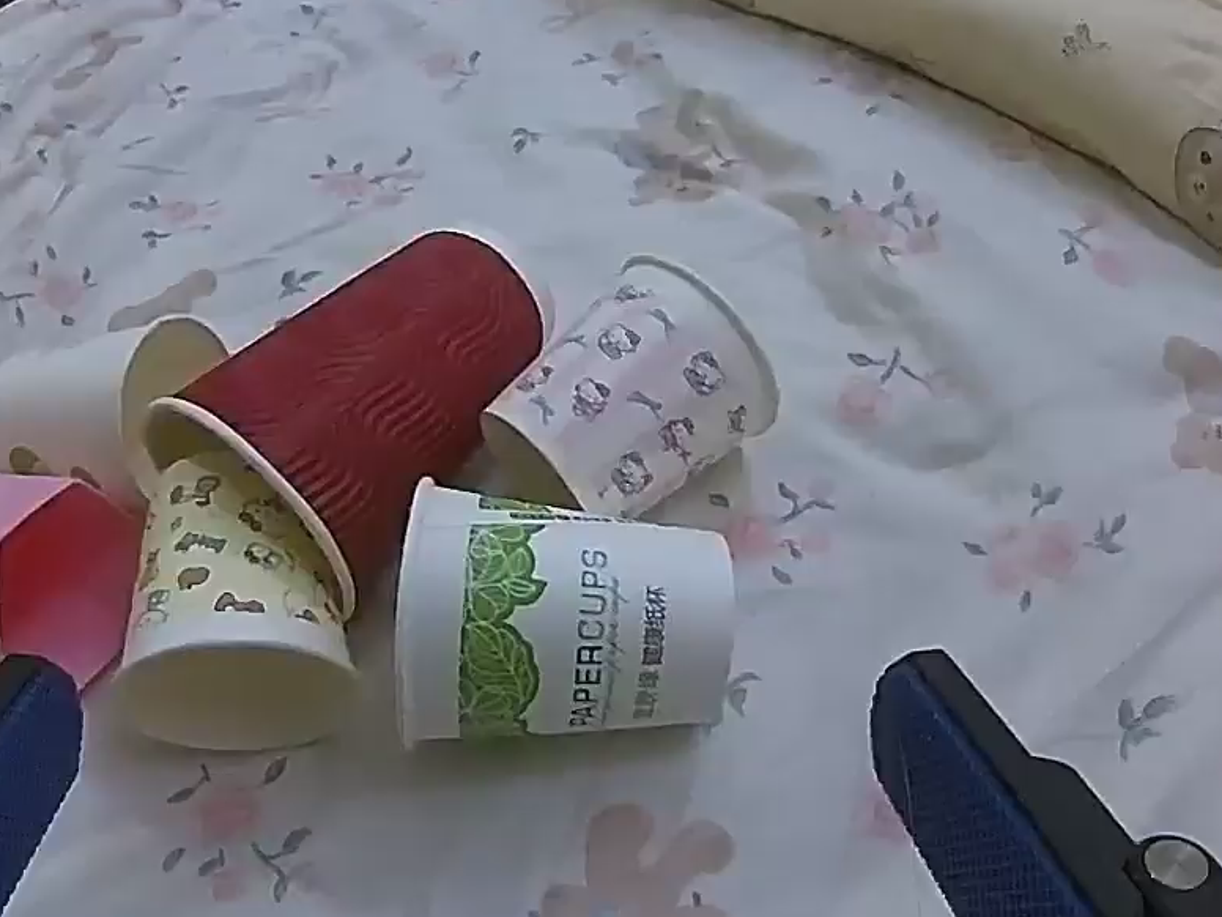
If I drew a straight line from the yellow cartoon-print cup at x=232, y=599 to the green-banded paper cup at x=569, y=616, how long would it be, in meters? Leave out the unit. 0.086
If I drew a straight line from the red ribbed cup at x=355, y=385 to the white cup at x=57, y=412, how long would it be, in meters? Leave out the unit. 0.108
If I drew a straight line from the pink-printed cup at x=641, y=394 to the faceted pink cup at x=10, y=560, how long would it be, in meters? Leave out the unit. 0.191
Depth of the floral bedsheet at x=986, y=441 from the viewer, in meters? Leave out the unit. 0.293
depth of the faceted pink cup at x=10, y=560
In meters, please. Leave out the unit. 0.259
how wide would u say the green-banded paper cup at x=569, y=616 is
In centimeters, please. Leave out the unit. 5.8
